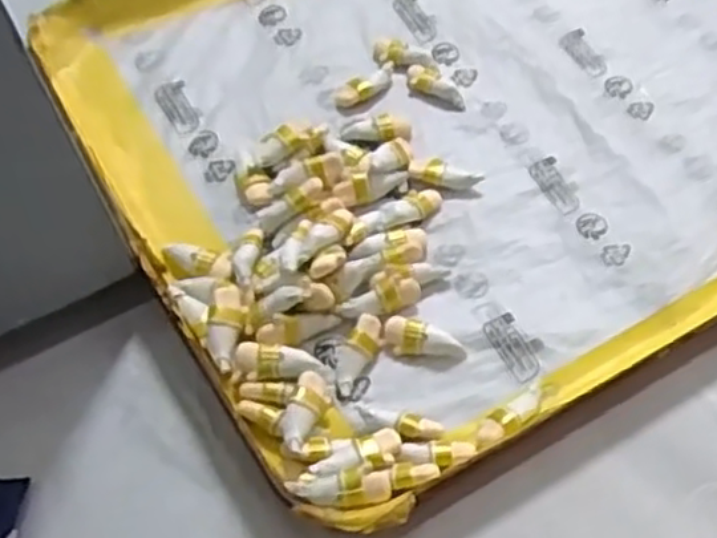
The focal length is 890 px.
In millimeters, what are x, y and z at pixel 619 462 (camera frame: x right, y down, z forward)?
(67, 50, 220)

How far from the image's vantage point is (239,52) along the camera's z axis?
0.308 metres

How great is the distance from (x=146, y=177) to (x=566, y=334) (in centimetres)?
12.9

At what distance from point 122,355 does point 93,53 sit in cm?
10.9

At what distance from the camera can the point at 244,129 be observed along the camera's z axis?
0.942 ft

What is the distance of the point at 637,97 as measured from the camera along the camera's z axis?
0.939ft

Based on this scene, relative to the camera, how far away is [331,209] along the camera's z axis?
0.261 meters

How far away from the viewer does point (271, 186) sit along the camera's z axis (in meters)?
0.266

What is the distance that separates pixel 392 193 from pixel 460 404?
2.88 inches

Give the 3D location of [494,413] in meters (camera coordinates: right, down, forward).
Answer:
(0.035, 0.037, 0.223)

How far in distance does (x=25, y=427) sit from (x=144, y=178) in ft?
0.253

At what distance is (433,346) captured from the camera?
23.7 cm

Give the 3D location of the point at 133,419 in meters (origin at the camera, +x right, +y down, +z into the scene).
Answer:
(-0.054, 0.038, 0.240)

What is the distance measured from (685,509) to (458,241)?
0.327 feet

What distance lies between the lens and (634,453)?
0.723 ft

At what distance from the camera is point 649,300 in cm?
24.2

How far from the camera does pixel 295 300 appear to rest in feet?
0.779
